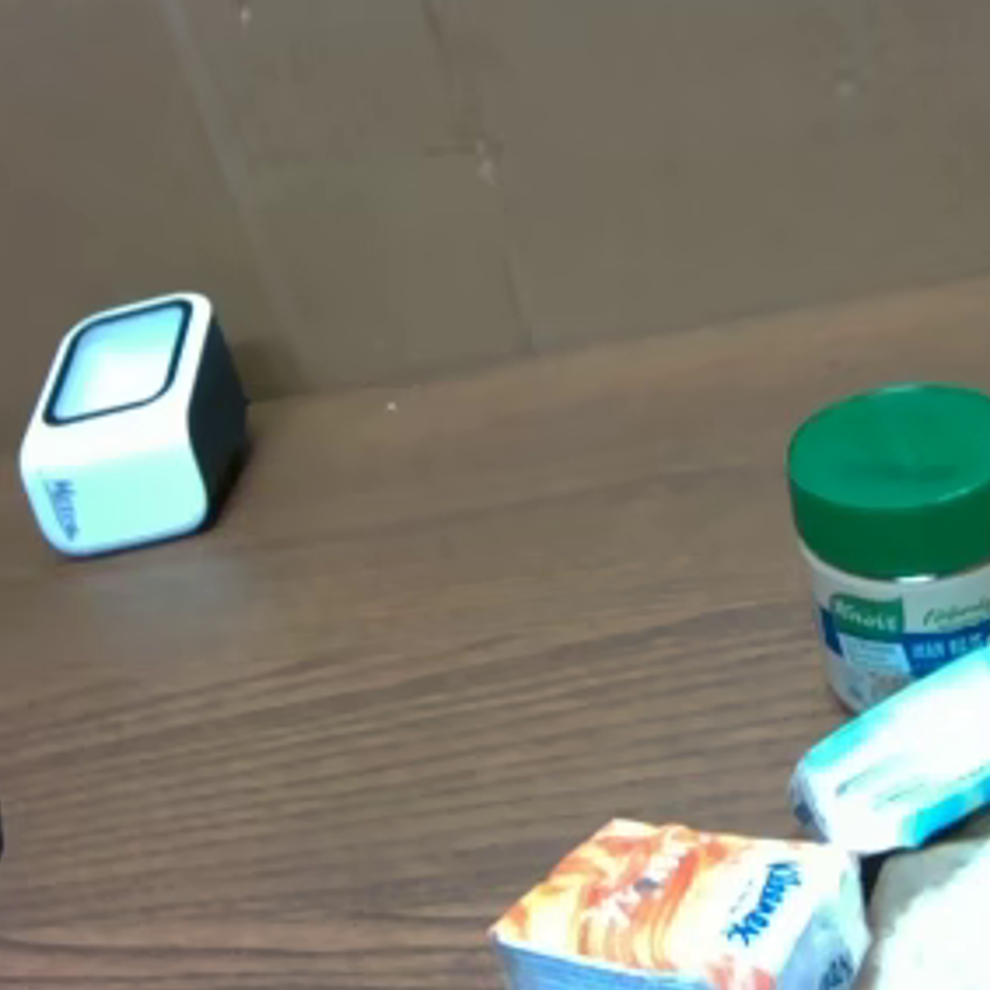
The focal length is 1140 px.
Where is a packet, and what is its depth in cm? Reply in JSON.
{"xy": [683, 925], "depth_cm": 24.3}
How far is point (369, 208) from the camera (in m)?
0.636
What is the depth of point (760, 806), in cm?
32.1
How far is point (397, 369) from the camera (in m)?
0.682
